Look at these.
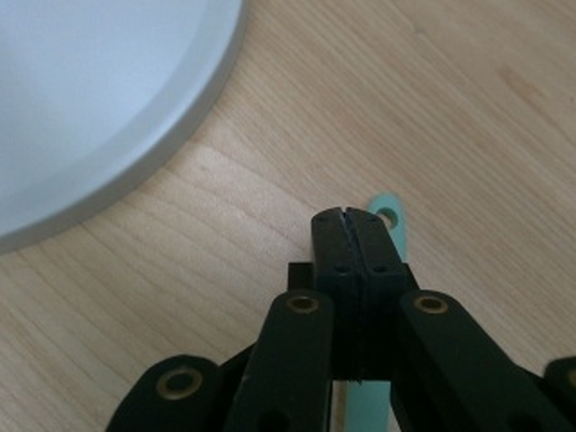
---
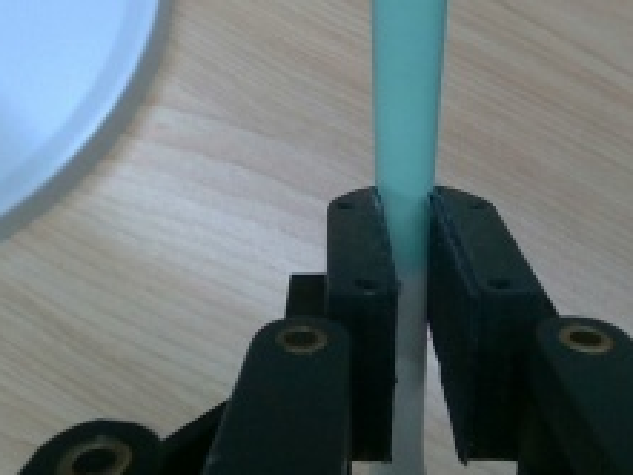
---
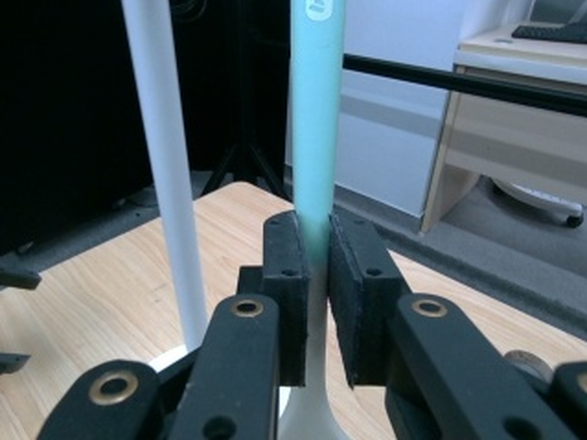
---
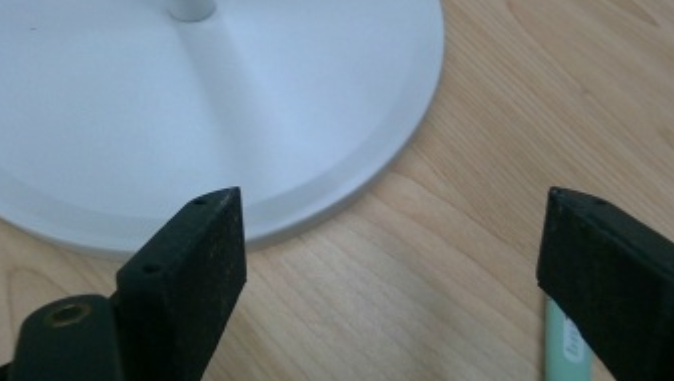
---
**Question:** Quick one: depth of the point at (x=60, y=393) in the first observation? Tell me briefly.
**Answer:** Maybe 11.3 cm.

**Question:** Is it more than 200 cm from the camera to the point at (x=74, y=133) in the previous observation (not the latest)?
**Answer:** No.

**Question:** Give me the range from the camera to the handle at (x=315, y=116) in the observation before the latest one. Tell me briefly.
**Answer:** Depth: 8.8 cm.

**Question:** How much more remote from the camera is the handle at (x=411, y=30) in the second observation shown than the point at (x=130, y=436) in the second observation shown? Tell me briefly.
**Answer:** Depth difference is 2.2 cm.

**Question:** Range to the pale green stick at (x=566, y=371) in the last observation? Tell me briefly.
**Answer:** Depth: 13.6 cm.

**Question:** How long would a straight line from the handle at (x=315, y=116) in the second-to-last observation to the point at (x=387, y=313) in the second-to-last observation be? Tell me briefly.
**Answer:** Just about 4.4 cm.

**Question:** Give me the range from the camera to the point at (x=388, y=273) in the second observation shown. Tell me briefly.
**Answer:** 8.1 cm from the camera.

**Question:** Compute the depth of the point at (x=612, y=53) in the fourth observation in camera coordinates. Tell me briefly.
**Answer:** 19.4 cm or so.

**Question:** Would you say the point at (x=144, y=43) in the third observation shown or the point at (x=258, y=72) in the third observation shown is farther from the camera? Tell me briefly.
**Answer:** It's the point at (x=258, y=72) in the third observation shown.

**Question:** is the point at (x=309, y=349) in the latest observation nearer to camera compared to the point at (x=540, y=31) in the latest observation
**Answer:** Yes.

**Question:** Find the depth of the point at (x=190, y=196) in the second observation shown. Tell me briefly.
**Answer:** I'd say 20.7 cm.

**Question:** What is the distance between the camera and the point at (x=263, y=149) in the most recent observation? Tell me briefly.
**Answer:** Roughly 15.6 cm from the viewpoint.

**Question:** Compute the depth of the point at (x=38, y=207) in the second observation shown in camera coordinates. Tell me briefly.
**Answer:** Looks like 20.7 cm.

